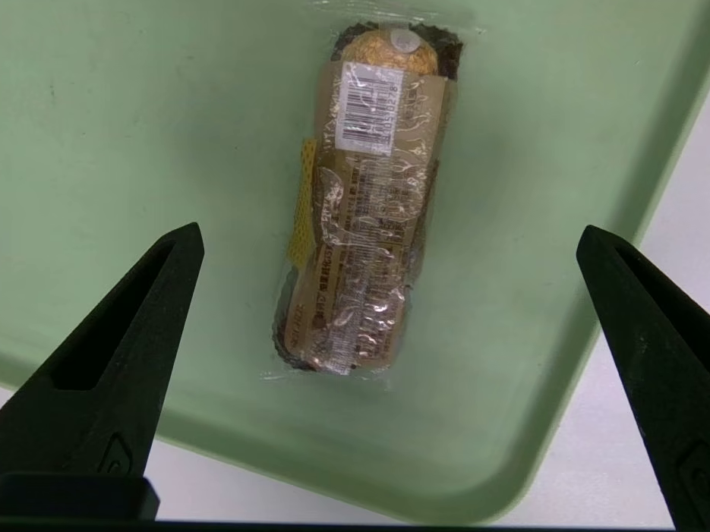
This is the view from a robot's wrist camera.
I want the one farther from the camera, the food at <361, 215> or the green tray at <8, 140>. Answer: The farther one is the green tray.
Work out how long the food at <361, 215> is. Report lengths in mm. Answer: About 114 millimeters.
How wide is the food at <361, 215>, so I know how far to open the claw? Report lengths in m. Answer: The food at <361, 215>: about 0.041 meters.
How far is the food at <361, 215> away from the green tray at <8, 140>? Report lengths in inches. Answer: Roughly 5.9 inches in a straight line.
